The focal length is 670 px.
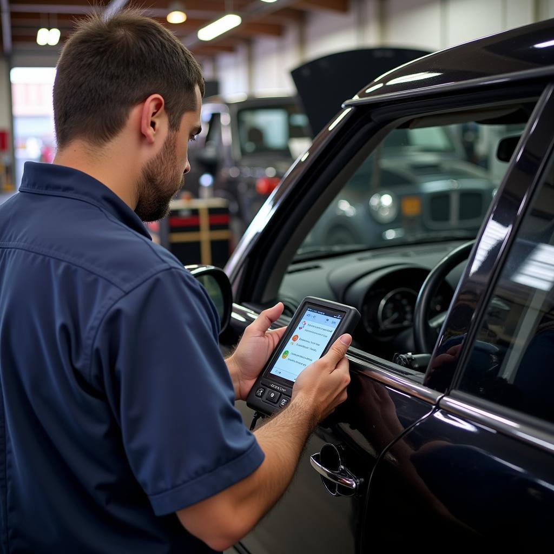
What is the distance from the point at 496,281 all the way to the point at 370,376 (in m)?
0.32

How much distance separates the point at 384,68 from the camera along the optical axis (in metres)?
3.15

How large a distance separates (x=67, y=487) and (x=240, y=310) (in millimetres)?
971

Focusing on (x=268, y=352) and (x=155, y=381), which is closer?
(x=155, y=381)

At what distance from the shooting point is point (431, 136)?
7.13m

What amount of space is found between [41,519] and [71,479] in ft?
0.27

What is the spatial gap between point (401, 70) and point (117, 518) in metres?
1.07

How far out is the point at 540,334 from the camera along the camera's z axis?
1.12 metres

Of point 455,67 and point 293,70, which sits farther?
point 293,70

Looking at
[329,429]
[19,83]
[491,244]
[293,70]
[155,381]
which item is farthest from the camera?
[19,83]

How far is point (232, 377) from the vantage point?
1.51 m

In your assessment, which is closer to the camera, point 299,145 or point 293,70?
point 293,70

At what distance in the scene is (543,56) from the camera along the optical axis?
1.12m

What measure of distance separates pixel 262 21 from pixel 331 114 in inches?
612

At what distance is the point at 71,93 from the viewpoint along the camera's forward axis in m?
1.13

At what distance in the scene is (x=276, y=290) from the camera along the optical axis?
6.63 ft

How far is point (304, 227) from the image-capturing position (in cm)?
190

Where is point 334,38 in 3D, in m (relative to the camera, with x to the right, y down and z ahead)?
(1.32, -5.51, 15.62)

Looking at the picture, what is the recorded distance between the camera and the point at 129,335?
3.10 ft

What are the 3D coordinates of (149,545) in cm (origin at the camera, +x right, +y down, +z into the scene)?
(-20, 42, 107)

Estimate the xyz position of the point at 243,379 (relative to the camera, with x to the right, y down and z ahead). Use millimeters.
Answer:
(-77, 233, 1536)

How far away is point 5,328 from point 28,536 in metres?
0.33

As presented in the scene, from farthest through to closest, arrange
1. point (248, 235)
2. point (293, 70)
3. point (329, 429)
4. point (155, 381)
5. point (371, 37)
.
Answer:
point (371, 37)
point (293, 70)
point (248, 235)
point (329, 429)
point (155, 381)
